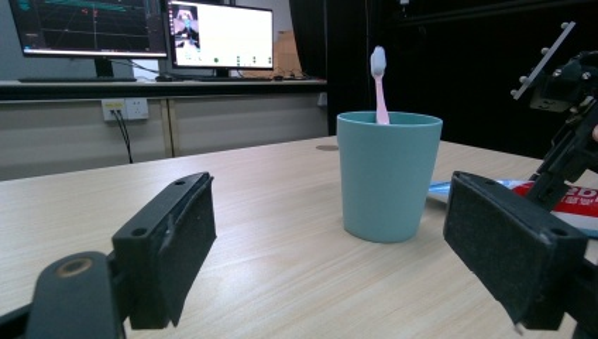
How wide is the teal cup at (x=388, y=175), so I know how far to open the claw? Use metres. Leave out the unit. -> 0.071
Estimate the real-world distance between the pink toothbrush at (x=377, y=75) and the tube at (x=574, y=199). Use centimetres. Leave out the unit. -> 20.8
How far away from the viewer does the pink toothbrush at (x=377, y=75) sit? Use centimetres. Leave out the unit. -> 30.5
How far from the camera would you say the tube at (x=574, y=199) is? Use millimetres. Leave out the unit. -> 268
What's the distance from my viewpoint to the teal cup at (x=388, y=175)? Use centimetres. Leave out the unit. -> 23.5
